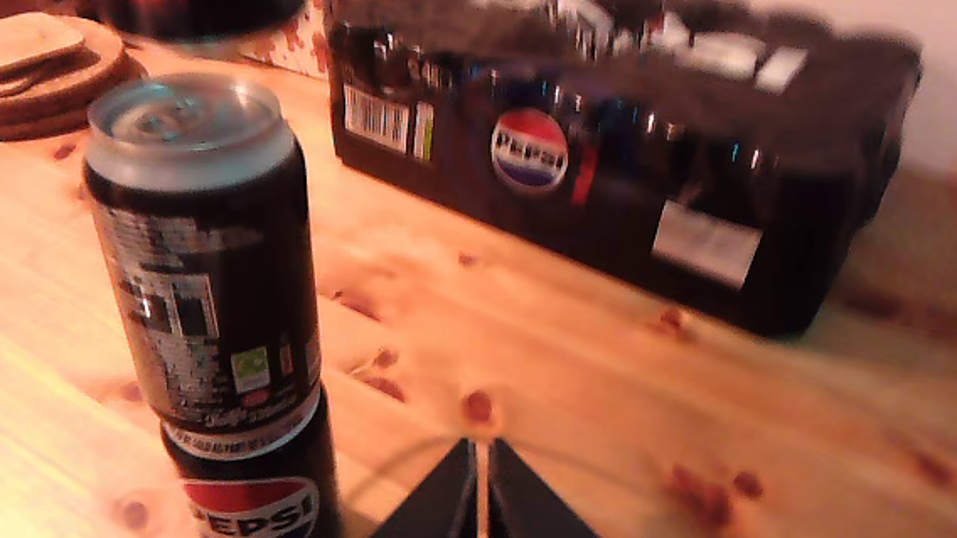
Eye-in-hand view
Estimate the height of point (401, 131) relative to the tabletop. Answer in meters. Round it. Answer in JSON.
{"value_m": 0.05}
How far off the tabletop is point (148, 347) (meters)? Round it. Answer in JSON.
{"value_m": 0.16}
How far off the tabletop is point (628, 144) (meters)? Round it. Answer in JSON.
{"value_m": 0.10}
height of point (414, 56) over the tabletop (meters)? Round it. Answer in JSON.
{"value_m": 0.11}
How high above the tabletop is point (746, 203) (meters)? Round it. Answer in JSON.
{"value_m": 0.09}
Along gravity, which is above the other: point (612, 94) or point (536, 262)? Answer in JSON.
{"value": "point (612, 94)"}
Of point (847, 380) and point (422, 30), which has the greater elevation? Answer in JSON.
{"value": "point (422, 30)"}
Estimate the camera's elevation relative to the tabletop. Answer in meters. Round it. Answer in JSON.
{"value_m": 0.33}
